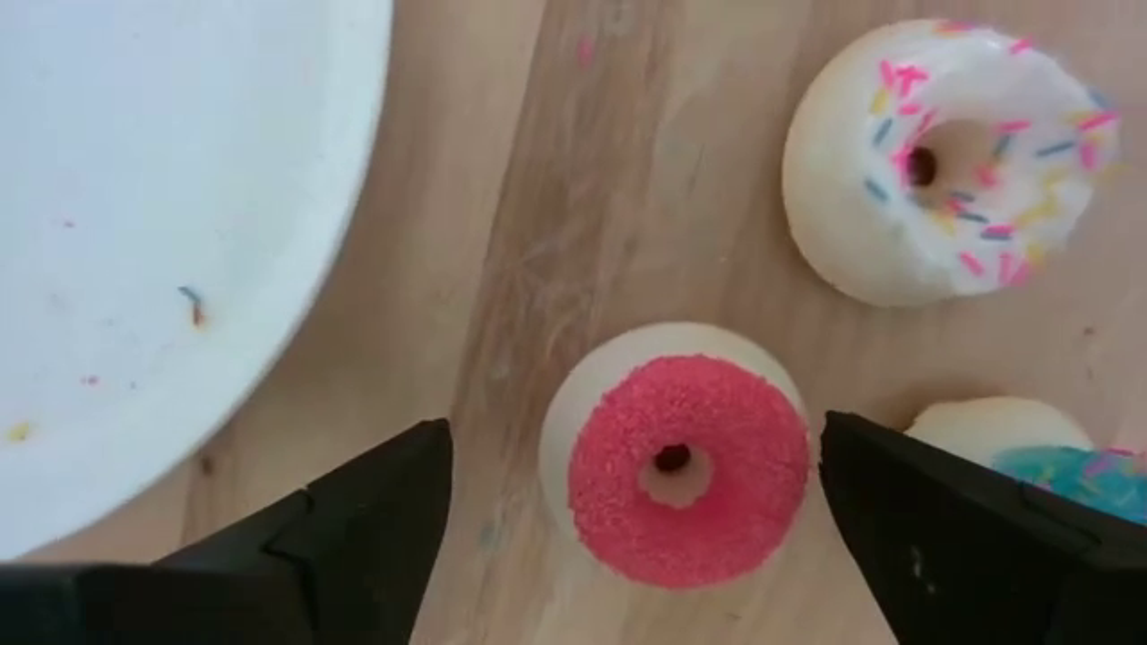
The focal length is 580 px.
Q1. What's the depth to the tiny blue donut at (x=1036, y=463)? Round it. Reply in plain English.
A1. Maybe 10 cm.

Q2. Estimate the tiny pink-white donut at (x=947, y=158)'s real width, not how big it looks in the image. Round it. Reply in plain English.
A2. About 5 cm across.

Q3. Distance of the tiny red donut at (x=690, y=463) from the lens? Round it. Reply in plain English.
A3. The camera is 10 cm from the tiny red donut at (x=690, y=463).

